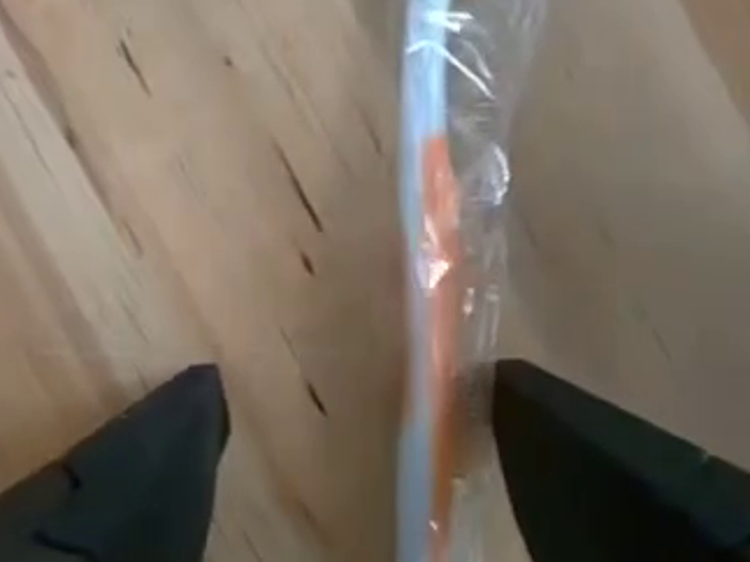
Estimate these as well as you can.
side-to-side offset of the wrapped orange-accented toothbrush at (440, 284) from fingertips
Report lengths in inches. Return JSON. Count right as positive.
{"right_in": 0.3}
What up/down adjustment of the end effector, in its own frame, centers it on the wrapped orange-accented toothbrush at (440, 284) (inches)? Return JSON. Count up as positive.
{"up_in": 0.8}
